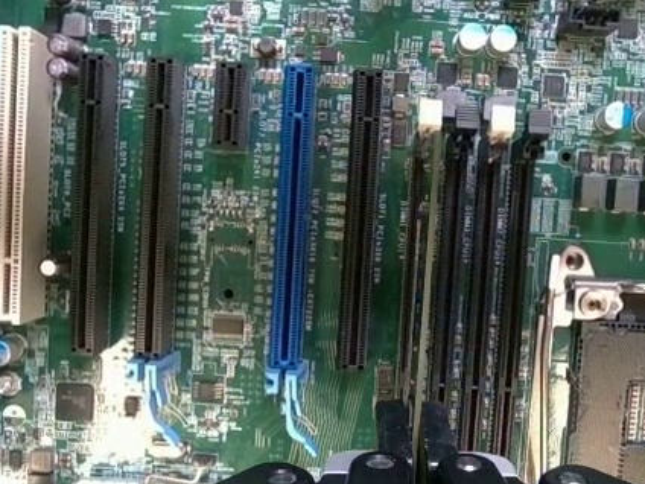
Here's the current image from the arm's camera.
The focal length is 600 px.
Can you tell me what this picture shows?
It shows a green computer motherboard with black, blue and white slots, and dark gripper fingers at the bottom edge holding a thin upright board near the memory slots.
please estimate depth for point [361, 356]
7.1 in
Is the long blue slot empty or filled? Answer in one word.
Empty
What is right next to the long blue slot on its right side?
A long black slot is to the right of the blue one.
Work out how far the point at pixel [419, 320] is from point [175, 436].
3.1 in
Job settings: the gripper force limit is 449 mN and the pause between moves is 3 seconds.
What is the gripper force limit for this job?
The gripper force limit is 449 mN.
